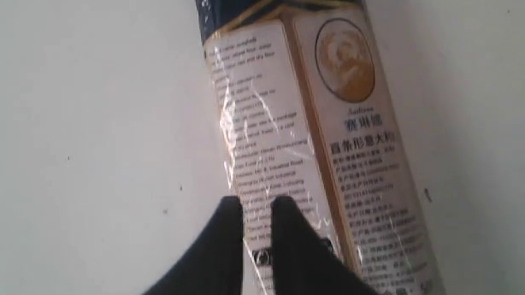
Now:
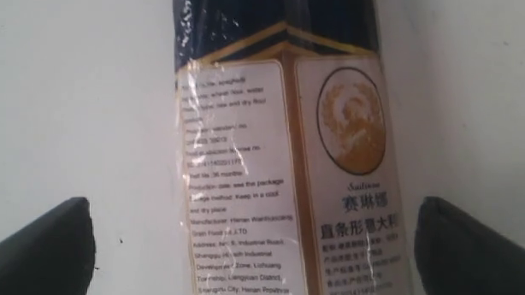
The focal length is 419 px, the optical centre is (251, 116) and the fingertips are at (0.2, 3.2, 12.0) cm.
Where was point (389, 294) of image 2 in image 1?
[392, 193]
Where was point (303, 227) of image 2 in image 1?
[316, 147]
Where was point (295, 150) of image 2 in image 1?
[302, 89]
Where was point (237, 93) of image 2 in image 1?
[251, 51]
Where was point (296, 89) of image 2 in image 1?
[296, 41]
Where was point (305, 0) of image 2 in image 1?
out of view
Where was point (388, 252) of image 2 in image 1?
[387, 161]
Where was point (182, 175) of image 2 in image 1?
[219, 125]
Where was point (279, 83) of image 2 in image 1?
[282, 38]
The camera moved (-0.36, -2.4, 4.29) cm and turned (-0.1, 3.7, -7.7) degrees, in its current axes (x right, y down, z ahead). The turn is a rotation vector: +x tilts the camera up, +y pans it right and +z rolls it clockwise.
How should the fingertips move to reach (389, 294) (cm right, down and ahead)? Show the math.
Match in image 1: (392, 193)
Lens distortion: small
Without the rotation = (392, 193) rotated by (0.1, -3.7, 7.7) degrees = (351, 207)
Parallax in y = 207 - 294 = -87 px
Pixels from centre = 207 - 116 = 91 px
Depth = (focal length · move down - pixels from centre · move ahead) / parallax = (419 · (-2.4) - 91 · 4.29) / (-87) = (-1005.6 - 390.39) / (-87) = -1395.99 / (-87) = 16.0 cm
Right of the camera = (x - centre x) · depth / focal length = (389 - 251) · 16.0 / 419 = 5.3 cm
Down from the camera = (y - centre y) · depth / focal length = (294 - 116) · 16.0 / 419 = 6.8 cm
Offset = (right, down, depth) - fingertips = (5.3, 6.8, 16.0) - (0.2, 3.2, 12.0) = (5.1, 3.6, 4.0) cm
Is that point where the fingertips would close? no
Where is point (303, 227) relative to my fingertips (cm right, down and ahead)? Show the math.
Match in image 1: (316, 147)
Lens distortion: small
Without the rotation = (316, 147) rotated by (0.1, -3.7, 7.7) degrees = (284, 153)
Parallax in y = 153 - 227 = -74 px
Pixels from centre = 153 - 116 = 37 px
Depth = (focal length · move down - pixels from centre · move ahead) / parallax = (419 · (-2.4) - 37 · 4.29) / (-74) = (-1005.6 - 158.73) / (-74) = -1164.33 / (-74) = 15.7 cm
Right of the camera = (x - centre x) · depth / focal length = (303 - 251) · 15.7 / 419 = 1.9 cm
Down from the camera = (y - centre y) · depth / focal length = (227 - 116) · 15.7 / 419 = 4.2 cm
Offset = (right, down, depth) - fingertips = (1.9, 4.2, 15.7) - (0.2, 3.2, 12.0) = (1.7, 1.0, 3.7) cm
Is that point where the fingertips would close? no
